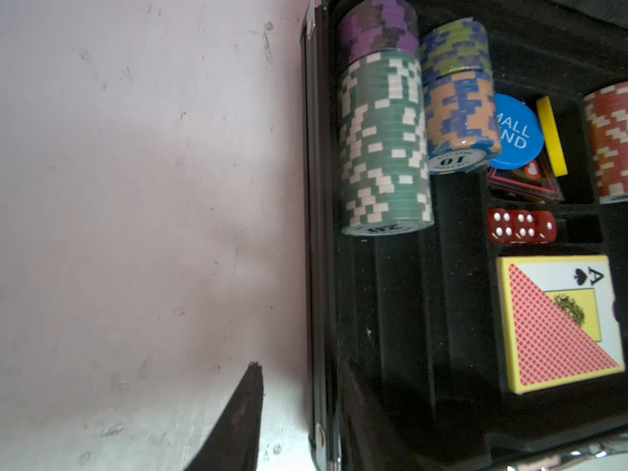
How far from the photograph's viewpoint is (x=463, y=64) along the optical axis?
12.8cm

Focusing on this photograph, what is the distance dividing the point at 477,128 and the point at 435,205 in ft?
0.15

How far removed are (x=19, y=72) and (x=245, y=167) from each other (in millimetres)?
99

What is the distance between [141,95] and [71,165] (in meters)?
0.04

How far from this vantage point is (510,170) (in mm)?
173

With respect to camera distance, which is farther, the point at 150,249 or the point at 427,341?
the point at 427,341

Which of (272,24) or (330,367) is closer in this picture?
(330,367)

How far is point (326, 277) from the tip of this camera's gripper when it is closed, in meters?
0.04

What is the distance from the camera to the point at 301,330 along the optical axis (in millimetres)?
131

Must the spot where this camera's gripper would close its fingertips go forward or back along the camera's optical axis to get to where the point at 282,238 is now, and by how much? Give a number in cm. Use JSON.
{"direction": "forward", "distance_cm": 3.7}

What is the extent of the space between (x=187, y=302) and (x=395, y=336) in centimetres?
10.1

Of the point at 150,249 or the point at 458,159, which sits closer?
the point at 150,249

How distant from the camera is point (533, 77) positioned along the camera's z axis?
0.17 meters

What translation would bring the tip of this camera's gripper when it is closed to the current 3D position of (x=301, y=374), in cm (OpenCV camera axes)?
(-0.1, 1.4, 3.3)

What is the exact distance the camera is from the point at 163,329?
110 millimetres

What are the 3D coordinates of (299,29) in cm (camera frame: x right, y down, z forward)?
(-0.9, -11.1, 15.0)

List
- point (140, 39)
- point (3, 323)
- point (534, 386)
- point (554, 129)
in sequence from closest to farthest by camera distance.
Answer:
1. point (3, 323)
2. point (140, 39)
3. point (534, 386)
4. point (554, 129)

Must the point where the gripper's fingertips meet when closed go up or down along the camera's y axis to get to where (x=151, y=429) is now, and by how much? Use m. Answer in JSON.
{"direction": "down", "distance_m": 0.026}

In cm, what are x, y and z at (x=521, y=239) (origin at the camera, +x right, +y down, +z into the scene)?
(11.7, 0.2, 15.7)

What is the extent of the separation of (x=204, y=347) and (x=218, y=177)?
0.243ft

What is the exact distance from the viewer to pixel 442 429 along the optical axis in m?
0.12

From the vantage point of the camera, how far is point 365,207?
0.11 m

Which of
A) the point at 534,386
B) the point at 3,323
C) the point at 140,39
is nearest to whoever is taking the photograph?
the point at 3,323

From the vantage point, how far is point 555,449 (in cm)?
12.6

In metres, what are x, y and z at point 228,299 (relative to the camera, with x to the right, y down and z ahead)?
(-0.040, 0.028, 0.121)

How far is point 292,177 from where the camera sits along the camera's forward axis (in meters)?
0.14

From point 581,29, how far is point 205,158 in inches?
9.46
